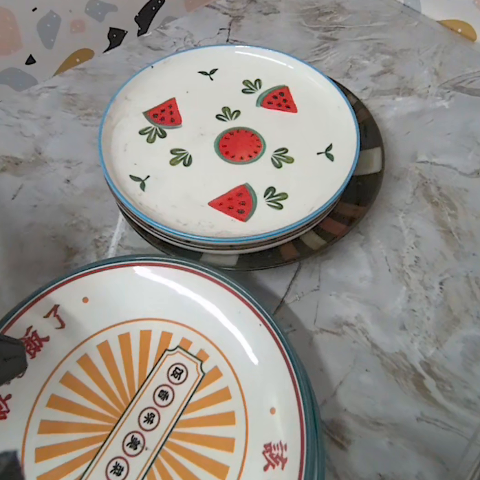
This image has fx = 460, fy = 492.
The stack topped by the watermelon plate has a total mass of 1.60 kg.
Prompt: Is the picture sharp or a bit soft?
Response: The picture is a bit soft, though the main patterns are still easy to make out.

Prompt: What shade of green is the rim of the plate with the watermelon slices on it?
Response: The rim of that plate is blue, not green.

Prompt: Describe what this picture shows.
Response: Two stacks of decorated round plates sit on a grey marble-patterned surface, one topped by a watermelon design and the other by an orange sunburst with Chinese characters.

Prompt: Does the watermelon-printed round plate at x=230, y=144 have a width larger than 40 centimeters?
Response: no

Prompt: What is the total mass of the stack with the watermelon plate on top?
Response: The stack has a total mass of 1.60 kg.

